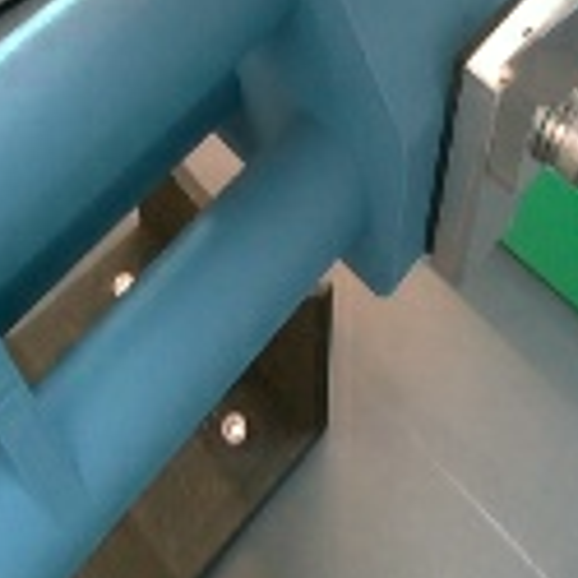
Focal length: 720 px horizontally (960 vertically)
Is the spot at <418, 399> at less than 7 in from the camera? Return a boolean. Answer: false
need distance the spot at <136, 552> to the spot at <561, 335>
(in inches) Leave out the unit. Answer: 7.7
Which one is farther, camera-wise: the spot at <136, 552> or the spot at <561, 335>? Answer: spot at <561, 335>
